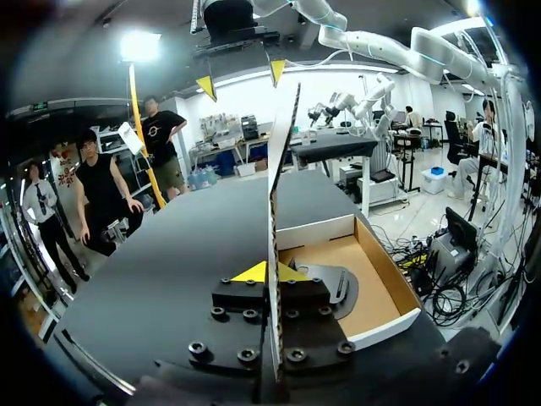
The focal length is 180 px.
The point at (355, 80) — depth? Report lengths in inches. It's about 155.2 in away.
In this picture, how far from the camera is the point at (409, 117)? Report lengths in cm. About 344.6 cm from the camera.
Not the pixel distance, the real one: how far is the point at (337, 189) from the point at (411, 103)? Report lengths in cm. Roughly 641.8 cm in a straight line.
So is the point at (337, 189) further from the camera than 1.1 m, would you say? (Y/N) N
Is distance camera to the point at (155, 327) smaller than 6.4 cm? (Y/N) N
